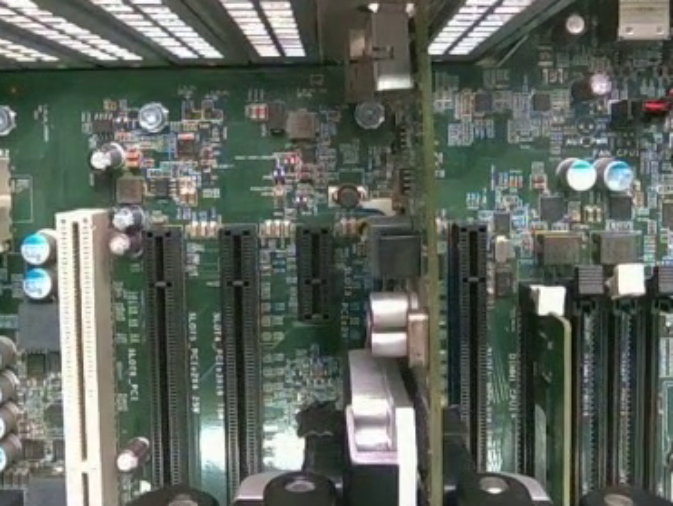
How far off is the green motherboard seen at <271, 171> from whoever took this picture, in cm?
approximately 19.5cm
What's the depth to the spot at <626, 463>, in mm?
approximately 202mm
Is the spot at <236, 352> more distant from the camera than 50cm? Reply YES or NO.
NO
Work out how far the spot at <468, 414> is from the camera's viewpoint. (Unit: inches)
approximately 7.8in
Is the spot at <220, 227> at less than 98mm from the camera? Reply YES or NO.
NO
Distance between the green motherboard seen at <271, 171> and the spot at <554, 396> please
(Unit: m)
approximately 0.093m
